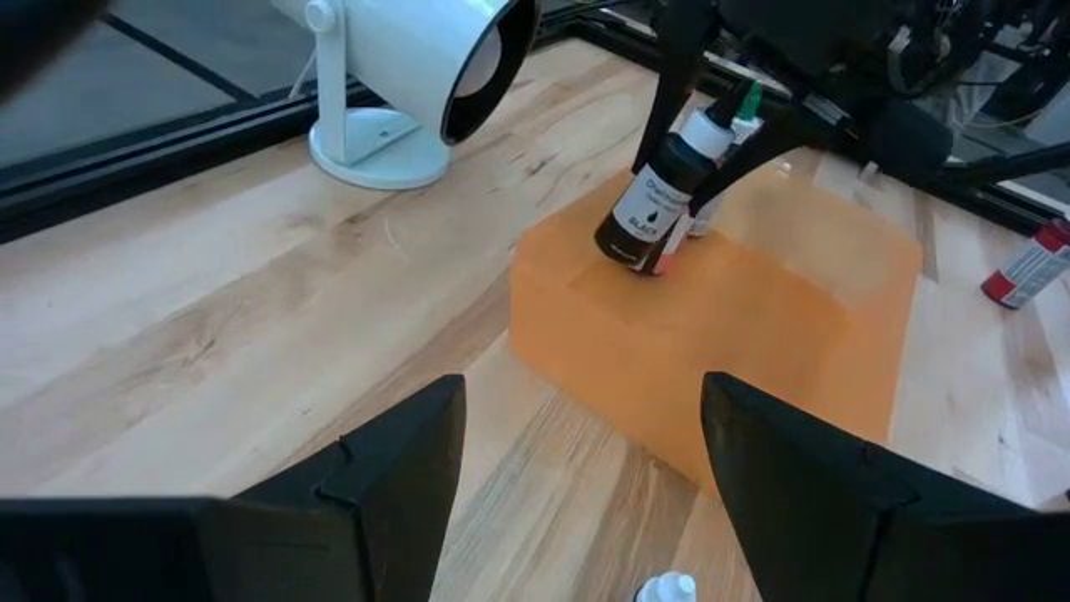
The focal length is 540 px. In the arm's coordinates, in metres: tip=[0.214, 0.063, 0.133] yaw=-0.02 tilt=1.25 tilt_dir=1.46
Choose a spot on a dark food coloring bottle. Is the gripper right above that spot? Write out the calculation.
Dark food coloring bottle: pixel (649, 209)
Spot straight below the gripper: below the picture
Offset right in the picture ≈ 0.071 m
Offset up in the picture ≈ 0.207 m
Picture right, in the arm's axes = (cos(yaw), sin(yaw)) = (cos(-0.02), sin(-0.02)) = (1.000, -0.020)
Picture up, in the arm's axes = (-sin(yaw), cos(yaw)) = (0.020, 1.000)
Move = offset right × picture right + offset up × picture up = 0.071 × (1.000, -0.020) + 0.207 × (0.020, 1.000) = (0.075, 0.206) m
Goal = tip + move = (0.214, 0.063) + (0.075, 0.206) = (0.289, 0.269) m
Length of the move = √(0.075² + 0.206²) = 0.219 m
Lined up (within 0.02 m)? 0.219 ≥ 0.02, so no
